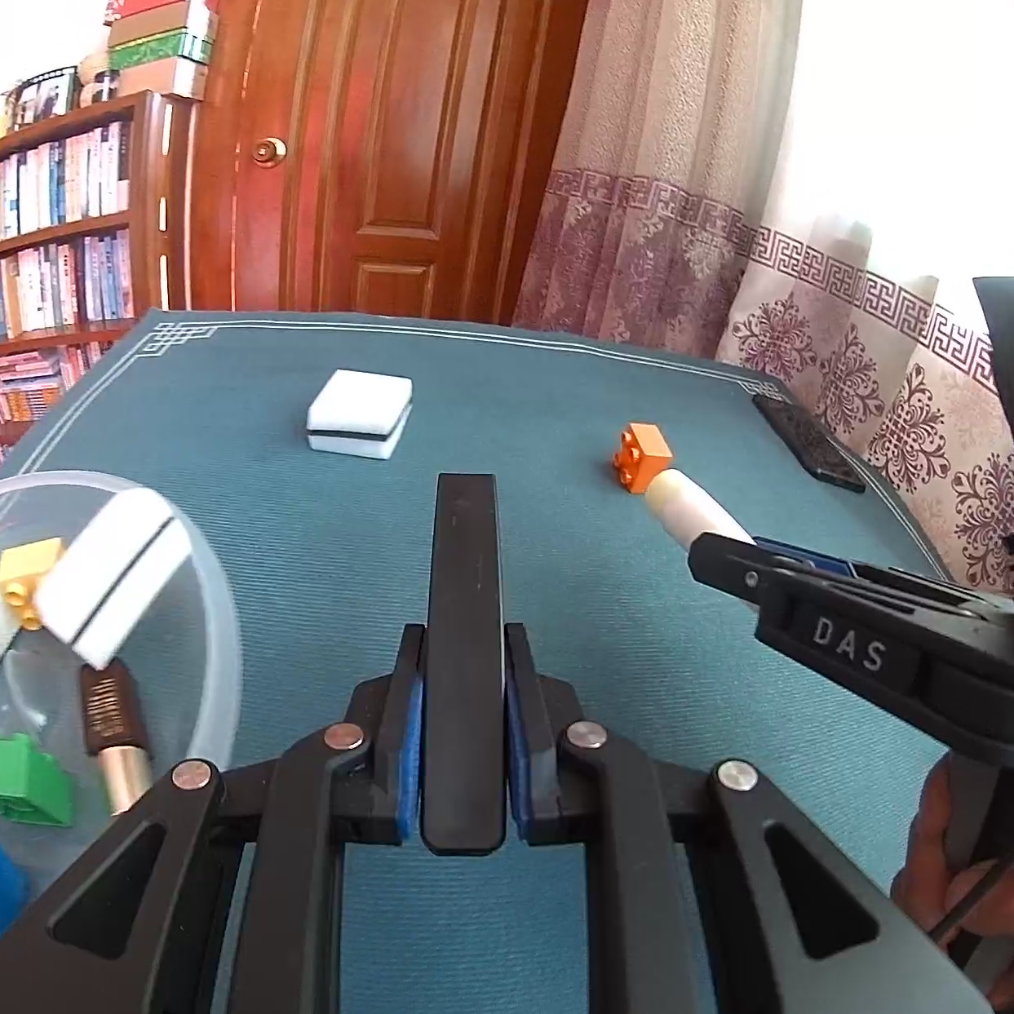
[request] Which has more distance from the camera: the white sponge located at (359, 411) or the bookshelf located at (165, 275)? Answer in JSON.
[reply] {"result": "bookshelf"}
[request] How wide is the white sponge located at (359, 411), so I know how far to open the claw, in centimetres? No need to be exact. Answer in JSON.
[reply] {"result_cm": 5}
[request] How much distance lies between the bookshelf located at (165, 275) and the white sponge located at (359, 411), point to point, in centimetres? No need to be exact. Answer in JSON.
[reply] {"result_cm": 96}
